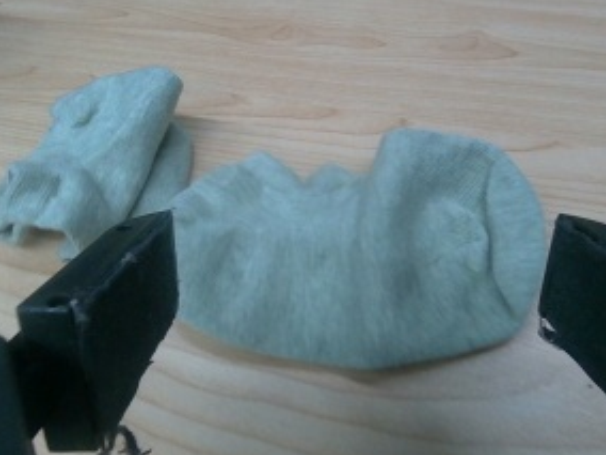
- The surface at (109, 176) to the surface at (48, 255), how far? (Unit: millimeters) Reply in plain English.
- Straight-line distance, the surface at (109, 176) to the surface at (48, 255): 47 mm.
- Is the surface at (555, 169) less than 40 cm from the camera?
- Yes.
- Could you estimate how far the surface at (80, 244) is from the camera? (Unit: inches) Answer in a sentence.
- Seen from the camera, the surface at (80, 244) lies at a depth of 6.1 in.
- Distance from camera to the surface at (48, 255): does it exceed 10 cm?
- Yes.
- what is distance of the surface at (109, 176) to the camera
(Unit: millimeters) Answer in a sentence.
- From where the picture was taken, the surface at (109, 176) is about 171 mm away.
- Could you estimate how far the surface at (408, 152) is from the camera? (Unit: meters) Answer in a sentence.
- Looking through the camera, the surface at (408, 152) is about 0.160 m away.
